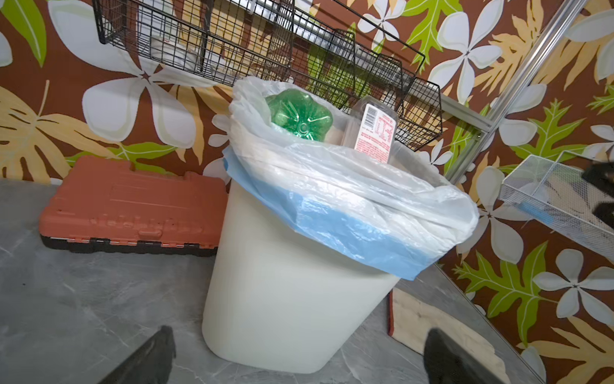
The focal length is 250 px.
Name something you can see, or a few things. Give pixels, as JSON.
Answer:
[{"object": "clear pink-labelled bottle", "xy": [373, 128]}]

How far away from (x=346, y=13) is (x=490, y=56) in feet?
1.41

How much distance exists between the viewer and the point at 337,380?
36.7 centimetres

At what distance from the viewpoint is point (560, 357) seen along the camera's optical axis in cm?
59.1

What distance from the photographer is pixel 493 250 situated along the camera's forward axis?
2.424 ft

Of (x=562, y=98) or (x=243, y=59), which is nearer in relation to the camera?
(x=243, y=59)

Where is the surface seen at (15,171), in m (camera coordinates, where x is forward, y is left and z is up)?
(0.441, 0.527, 0.035)

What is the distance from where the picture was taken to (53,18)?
368mm

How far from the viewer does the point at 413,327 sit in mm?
503

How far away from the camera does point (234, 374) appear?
0.32m

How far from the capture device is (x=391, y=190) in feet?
0.61

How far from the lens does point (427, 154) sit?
2.581 ft

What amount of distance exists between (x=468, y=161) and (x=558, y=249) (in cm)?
31.3

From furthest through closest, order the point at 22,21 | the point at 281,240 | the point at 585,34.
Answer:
the point at 585,34, the point at 22,21, the point at 281,240

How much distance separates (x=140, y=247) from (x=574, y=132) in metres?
0.95

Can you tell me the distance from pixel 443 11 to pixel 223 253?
64.4 cm

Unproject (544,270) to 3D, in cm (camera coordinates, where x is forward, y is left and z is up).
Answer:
(63.7, -57.9, -18.0)

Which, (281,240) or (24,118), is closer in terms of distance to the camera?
(281,240)
